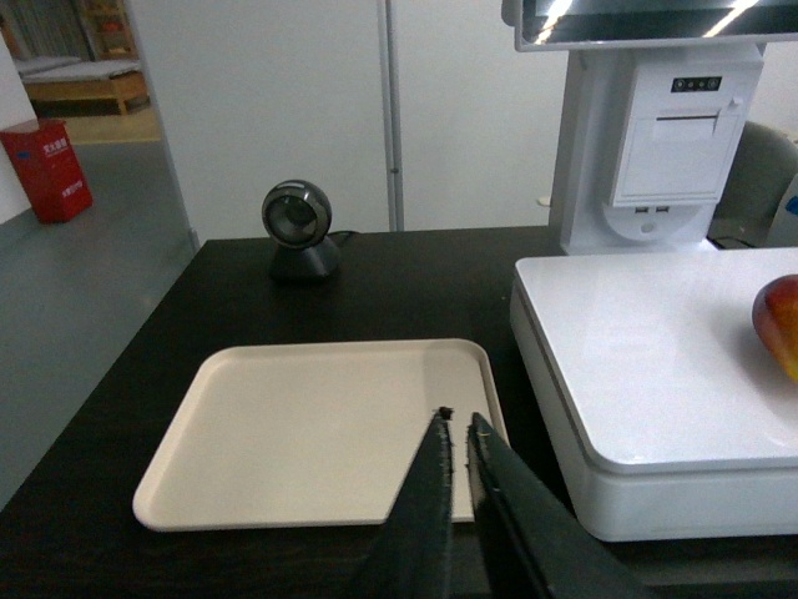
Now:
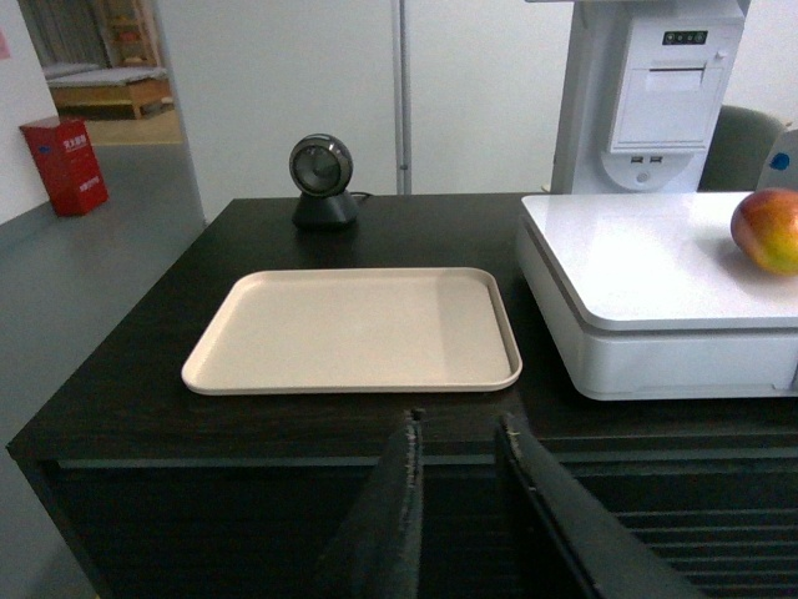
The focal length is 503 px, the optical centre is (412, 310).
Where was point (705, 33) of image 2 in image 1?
[719, 78]
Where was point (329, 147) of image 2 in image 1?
[304, 197]
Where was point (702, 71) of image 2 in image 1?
[715, 119]
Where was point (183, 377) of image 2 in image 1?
[135, 506]
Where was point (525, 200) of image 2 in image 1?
[519, 265]
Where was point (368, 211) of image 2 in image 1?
[351, 255]
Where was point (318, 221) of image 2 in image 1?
[296, 275]
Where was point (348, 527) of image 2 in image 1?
on the gripper
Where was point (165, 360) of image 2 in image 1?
[118, 474]
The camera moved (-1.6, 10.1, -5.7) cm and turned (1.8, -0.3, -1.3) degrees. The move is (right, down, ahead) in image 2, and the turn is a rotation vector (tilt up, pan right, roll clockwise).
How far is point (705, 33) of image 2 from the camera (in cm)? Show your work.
Match in image 1: (719, 78)
Lens distortion: small
With the camera's turn undone = (719, 78) rotated by (-1.8, 0.3, 1.3) degrees = (723, 103)
Parallax in y = 103 − 33 = 70 px
Pixels from centre = 103 − 310 = -207 px
Depth = (focal length × move down − pixels from centre × move ahead) ÷ parallax = (503 × 10.1 − (-207) × (-5.7)) ÷ 70 = (5080.3 − 1179.9) ÷ 70 = 3900.4 ÷ 70 = 55.7 cm
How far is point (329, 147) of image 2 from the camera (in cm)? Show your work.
Match in image 1: (304, 197)
Lens distortion: small
With the camera's turn undone = (304, 197) rotated by (-1.8, 0.3, 1.3) degrees = (310, 211)
Parallax in y = 211 − 147 = 64 px
Pixels from centre = 211 − 310 = -99 px
Depth = (focal length × move down − pixels from centre × move ahead) ÷ parallax = (503 × 10.1 − (-99) × (-5.7)) ÷ 64 = (5080.3 − 564.3) ÷ 64 = 4516 ÷ 64 = 70.6 cm
